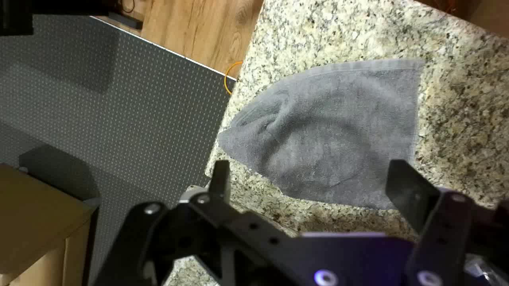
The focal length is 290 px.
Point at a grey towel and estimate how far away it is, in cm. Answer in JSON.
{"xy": [341, 126], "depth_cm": 56.7}
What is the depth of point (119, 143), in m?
1.787
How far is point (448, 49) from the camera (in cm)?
50.2
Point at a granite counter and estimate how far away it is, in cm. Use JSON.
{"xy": [457, 119], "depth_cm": 53.9}
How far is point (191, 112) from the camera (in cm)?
160.2
